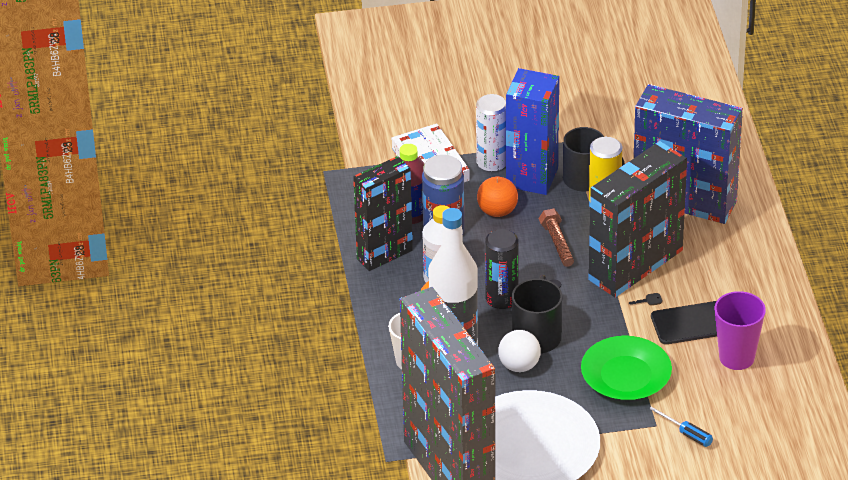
Depth estimate for the box near (532, 130), please. Use cm. Format: JSON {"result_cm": 548}
The point at (269, 330) or the mug near (538, 311), which one's closer? Format: JSON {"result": "mug near (538, 311)"}
Let me know the depth of the point at (466, 369). Use cm. Format: JSON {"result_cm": 483}
Can you tell how far the point at (222, 213) is from the camera? Use cm. Format: JSON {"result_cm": 686}
